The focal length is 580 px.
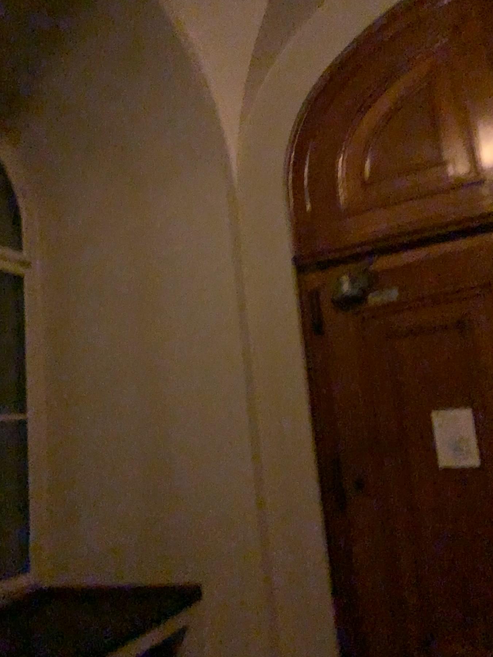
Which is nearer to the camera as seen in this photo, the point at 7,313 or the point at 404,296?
the point at 404,296

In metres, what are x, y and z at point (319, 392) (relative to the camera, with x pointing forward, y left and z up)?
(3.60, -0.45, -0.40)

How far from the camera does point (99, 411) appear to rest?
3.83 m

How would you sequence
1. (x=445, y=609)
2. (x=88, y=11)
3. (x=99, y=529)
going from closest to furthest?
(x=445, y=609)
(x=88, y=11)
(x=99, y=529)

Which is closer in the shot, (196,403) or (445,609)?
(445,609)

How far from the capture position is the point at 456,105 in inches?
134

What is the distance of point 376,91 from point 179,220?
1.49 metres

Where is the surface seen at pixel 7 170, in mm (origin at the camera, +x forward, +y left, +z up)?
(4097, 1697, 1117)

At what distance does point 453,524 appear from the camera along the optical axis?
3.05 meters

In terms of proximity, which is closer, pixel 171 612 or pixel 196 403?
pixel 171 612

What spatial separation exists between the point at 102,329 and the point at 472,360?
2316 millimetres

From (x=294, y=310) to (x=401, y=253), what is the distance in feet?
2.45

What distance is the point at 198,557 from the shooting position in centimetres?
350

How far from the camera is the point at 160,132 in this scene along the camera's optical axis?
3847mm

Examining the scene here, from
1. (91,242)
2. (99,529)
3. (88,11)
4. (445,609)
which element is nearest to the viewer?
(445,609)

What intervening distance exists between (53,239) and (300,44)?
2148 millimetres

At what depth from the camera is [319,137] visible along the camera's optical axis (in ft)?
12.3

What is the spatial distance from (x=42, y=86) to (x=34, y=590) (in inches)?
126

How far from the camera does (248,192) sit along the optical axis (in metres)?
3.88

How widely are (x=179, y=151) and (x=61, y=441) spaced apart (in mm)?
2078

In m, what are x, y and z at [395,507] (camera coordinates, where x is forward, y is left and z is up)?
(3.25, -0.83, -0.99)

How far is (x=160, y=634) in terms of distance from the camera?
296cm

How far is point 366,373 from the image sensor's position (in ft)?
11.2
